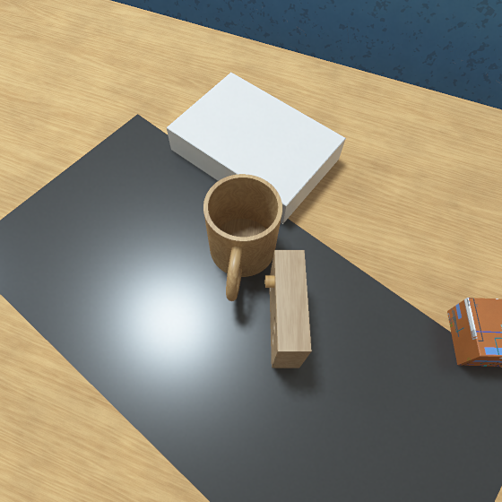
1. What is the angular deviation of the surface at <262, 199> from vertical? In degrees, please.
0
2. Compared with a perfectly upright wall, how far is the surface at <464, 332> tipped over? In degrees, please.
0
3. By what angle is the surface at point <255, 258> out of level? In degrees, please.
90
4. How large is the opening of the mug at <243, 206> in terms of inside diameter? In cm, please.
7
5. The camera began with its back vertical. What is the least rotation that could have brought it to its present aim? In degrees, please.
64
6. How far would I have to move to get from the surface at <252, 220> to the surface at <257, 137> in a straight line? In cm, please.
10
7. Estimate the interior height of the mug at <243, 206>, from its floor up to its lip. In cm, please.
8
